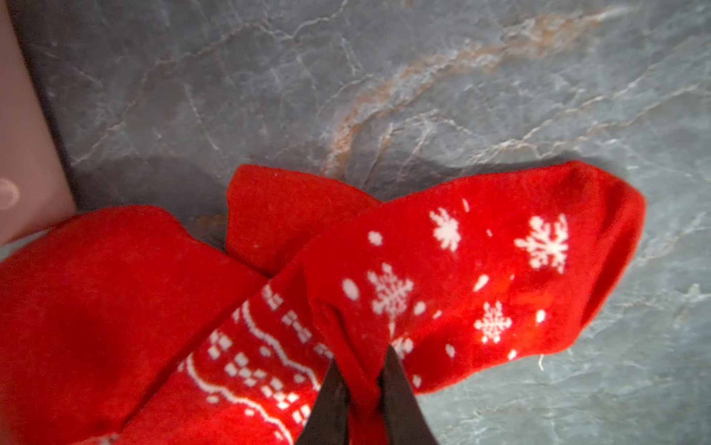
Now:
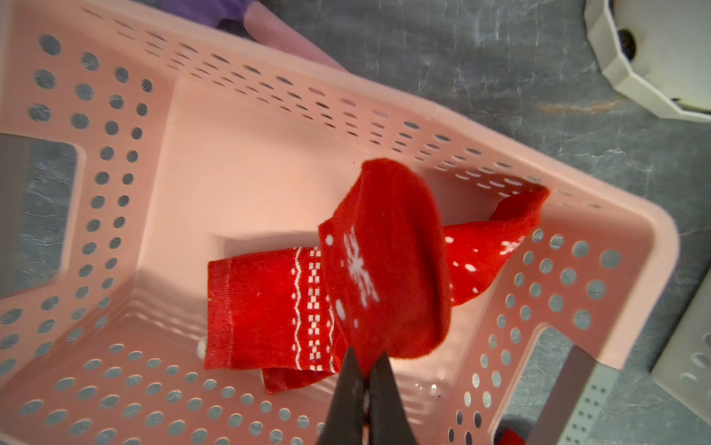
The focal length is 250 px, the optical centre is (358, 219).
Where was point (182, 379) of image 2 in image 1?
out of view
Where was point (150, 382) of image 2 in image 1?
out of view
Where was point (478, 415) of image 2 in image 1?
out of view
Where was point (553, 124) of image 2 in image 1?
out of view
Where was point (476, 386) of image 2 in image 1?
out of view
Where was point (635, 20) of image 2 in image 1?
out of view
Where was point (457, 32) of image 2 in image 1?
out of view
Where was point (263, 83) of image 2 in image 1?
out of view
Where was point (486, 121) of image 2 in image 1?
out of view
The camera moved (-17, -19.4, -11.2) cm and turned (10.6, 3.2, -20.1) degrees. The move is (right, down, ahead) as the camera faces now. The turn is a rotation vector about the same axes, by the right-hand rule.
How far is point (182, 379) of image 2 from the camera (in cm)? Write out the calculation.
In image 1: out of view, so can't triangulate
Depth ~ 18.2 cm
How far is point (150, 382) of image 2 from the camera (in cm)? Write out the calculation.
In image 1: out of view, so can't triangulate
Depth ~ 17.3 cm
